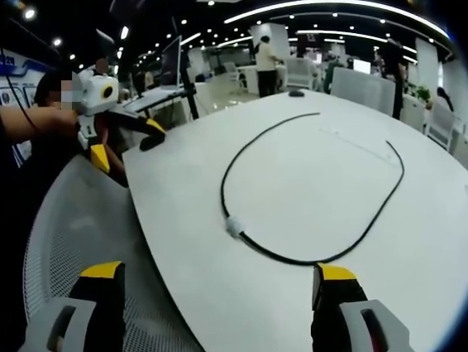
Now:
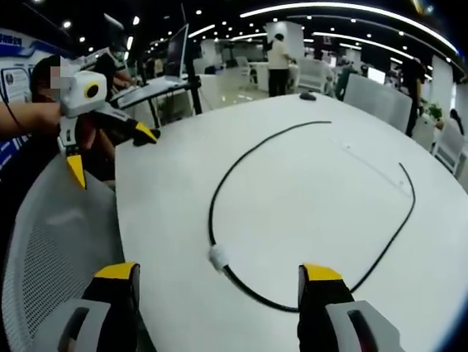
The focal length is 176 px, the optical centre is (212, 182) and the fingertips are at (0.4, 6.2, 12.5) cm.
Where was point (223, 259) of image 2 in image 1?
[239, 226]
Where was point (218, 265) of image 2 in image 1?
[234, 232]
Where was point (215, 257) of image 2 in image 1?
[231, 225]
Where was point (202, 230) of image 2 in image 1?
[216, 209]
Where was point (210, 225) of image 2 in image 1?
[223, 203]
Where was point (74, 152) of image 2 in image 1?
[97, 143]
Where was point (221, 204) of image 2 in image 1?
[229, 188]
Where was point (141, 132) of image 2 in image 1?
[152, 126]
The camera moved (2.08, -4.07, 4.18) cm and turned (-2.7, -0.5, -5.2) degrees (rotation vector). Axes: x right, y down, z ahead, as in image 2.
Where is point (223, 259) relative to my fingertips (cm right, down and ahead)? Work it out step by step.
Match in image 1: (239, 226)
Lens distortion: too large to triangulate
Depth ≈ 20.7 cm
Right of the camera ≈ 1.4 cm
Down from the camera ≈ 9.7 cm
Offset = (right, down, depth) - fingertips = (1.4, 9.7, 20.7) - (0.4, 6.2, 12.5) = (1.0, 3.5, 8.2) cm
If I closed now, would that point be between the fingertips? no
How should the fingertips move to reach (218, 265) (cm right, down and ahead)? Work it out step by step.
Match in image 1: (234, 232)
Lens distortion: too large to triangulate
Depth ≈ 21.2 cm
Right of the camera ≈ 0.9 cm
Down from the camera ≈ 10.9 cm
Offset = (right, down, depth) - fingertips = (0.9, 10.9, 21.2) - (0.4, 6.2, 12.5) = (0.5, 4.7, 8.7) cm
If I closed now, would that point be between the fingertips? no
